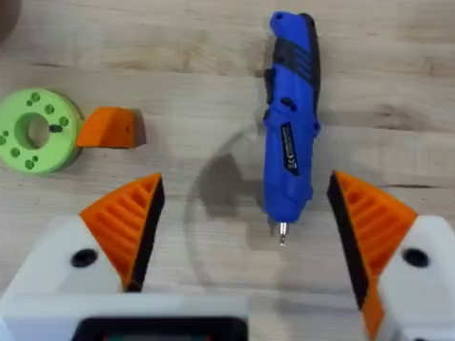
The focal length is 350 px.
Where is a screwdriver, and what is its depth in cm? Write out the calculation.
Pixel: (291, 114)
Edges: (264, 126), (319, 126)
Size in the image = 319 - 264 = 55 px
Real size ~ 5.4 cm
Distance = focal length * real size / size in the image = 350 * 5.4 / 55 = 34.4 cm
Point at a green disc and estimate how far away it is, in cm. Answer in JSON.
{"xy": [34, 130], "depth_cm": 37.1}
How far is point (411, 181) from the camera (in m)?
0.365
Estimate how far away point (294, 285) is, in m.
0.372
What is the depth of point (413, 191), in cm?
36.5
